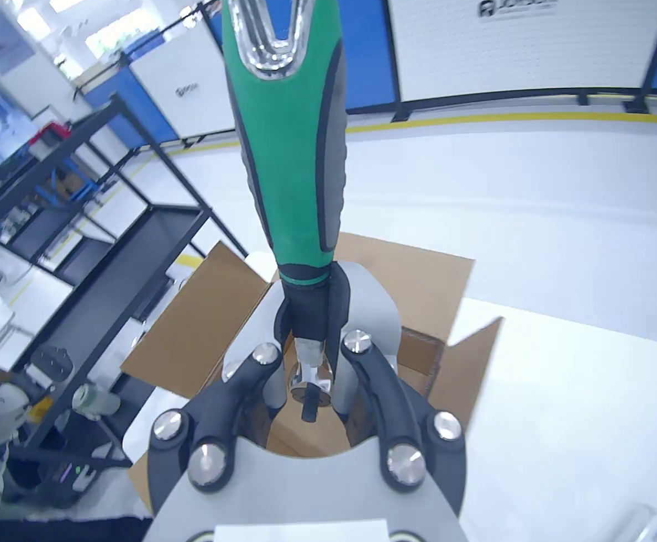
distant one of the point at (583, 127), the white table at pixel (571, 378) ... the point at (583, 127)
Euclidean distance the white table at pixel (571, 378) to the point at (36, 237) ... 203 cm
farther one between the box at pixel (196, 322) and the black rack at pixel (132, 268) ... the black rack
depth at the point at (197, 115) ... 298 cm
